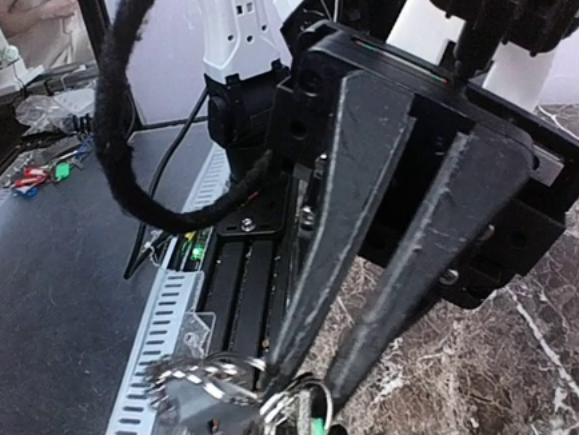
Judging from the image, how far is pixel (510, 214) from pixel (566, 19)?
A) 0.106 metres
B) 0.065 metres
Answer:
B)
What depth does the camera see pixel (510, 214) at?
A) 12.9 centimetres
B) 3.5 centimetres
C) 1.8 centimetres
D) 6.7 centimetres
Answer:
A)
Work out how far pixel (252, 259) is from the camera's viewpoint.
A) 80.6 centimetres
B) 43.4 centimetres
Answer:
B)
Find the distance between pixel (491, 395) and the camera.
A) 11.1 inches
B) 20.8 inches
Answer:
A)
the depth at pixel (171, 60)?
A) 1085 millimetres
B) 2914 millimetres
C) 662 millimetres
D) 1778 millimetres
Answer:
C)
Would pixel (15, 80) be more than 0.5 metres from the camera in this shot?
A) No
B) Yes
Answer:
B)
